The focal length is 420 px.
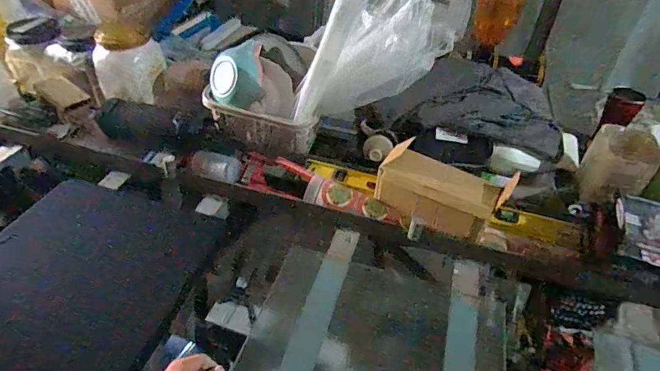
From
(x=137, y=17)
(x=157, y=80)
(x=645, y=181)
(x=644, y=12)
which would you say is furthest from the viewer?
(x=644, y=12)

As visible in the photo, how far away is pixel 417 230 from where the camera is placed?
0.839 m

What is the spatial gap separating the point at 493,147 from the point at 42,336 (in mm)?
882

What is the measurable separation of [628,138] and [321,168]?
633mm

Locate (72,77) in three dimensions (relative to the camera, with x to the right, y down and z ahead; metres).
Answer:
(-0.676, -0.283, 1.106)

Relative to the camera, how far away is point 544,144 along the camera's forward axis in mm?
920

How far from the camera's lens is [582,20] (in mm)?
1761

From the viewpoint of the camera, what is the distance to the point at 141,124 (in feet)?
3.710

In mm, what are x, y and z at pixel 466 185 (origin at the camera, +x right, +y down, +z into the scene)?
(262, 1, 805)

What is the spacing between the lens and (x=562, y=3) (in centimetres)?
178.8

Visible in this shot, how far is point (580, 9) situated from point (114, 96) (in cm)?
181.2

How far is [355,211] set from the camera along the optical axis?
0.864 m

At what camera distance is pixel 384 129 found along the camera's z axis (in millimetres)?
962

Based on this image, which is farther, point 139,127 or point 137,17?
point 137,17

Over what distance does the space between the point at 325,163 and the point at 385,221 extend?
0.211 metres

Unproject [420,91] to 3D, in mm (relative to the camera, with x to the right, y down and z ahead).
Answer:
(200, -208, 931)

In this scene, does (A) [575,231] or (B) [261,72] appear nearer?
(A) [575,231]

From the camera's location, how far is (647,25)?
1627 mm

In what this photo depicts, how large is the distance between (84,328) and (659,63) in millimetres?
2042

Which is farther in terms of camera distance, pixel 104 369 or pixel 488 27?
pixel 488 27

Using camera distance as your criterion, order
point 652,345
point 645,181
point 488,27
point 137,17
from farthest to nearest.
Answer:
1. point 137,17
2. point 488,27
3. point 645,181
4. point 652,345

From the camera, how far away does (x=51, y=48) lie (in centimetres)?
106.1

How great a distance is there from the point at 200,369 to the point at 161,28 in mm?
1267
